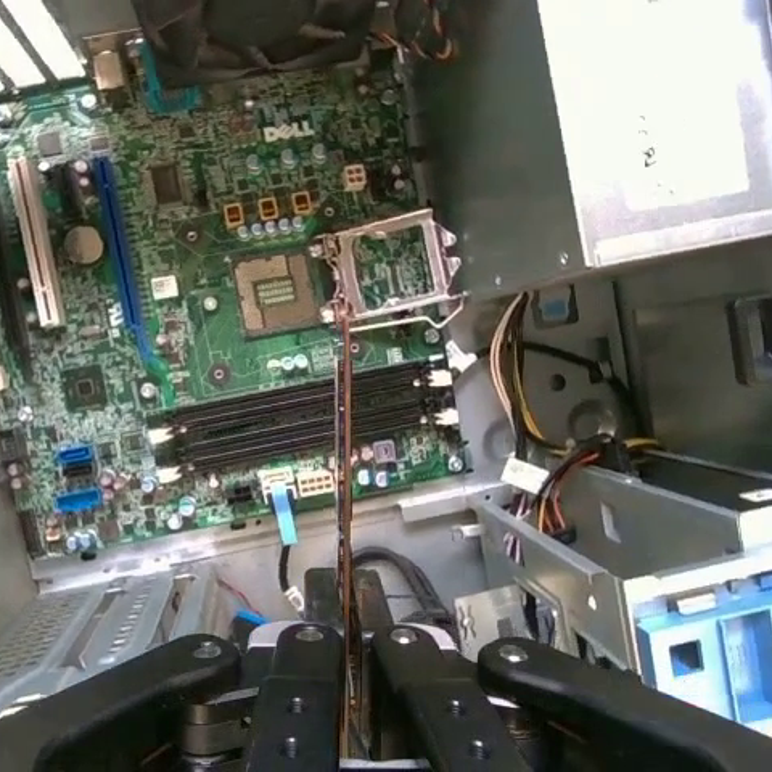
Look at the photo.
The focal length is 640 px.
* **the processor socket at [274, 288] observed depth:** 34.2 cm
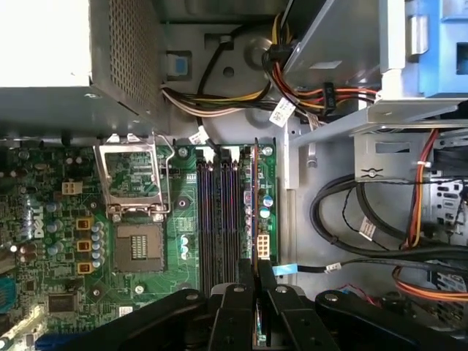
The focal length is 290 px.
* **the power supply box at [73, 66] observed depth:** 10.2 cm
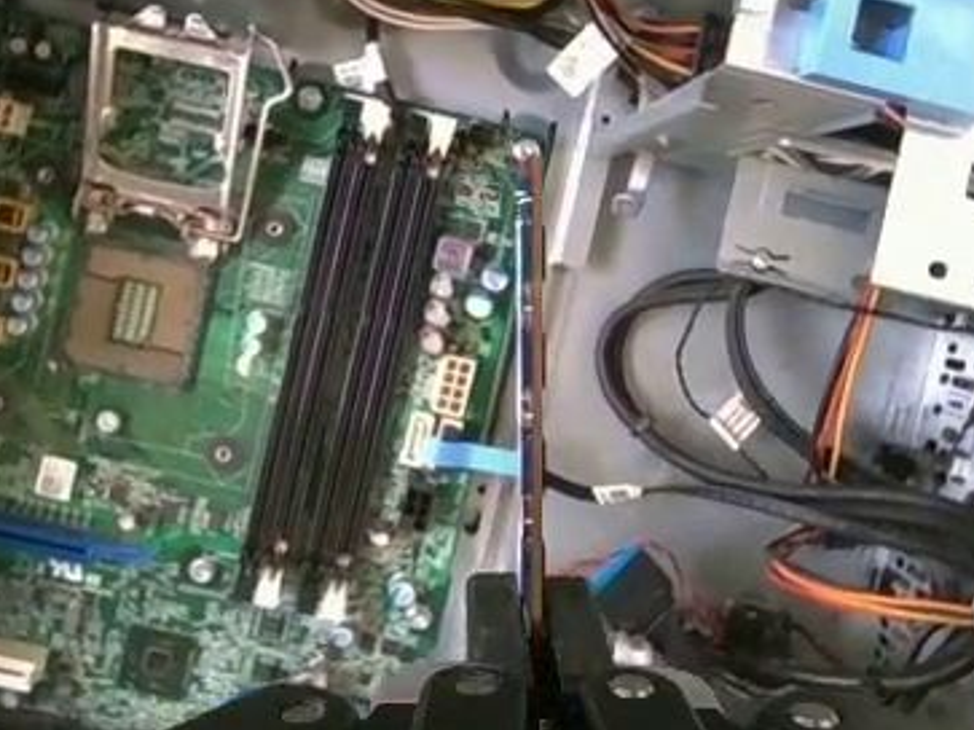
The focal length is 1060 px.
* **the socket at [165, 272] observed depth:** 33.9 cm
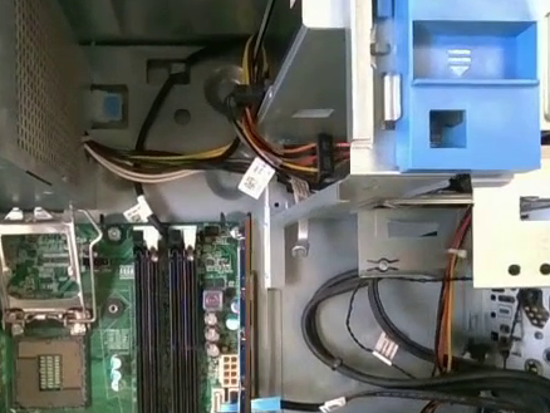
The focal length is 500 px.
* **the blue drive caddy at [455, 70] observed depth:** 14.5 cm
